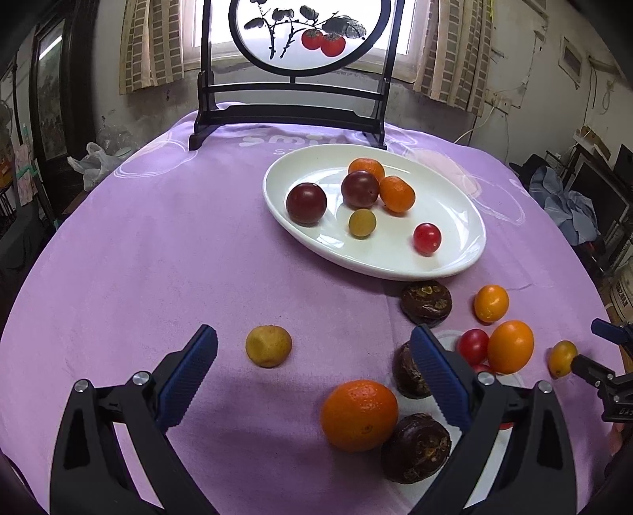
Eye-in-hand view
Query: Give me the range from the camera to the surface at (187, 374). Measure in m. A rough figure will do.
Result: ~0.08 m
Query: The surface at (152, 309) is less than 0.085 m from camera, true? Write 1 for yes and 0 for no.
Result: 0
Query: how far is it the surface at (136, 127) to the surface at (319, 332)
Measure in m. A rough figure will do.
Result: ~1.38 m
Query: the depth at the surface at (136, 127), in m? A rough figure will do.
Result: ~0.87 m
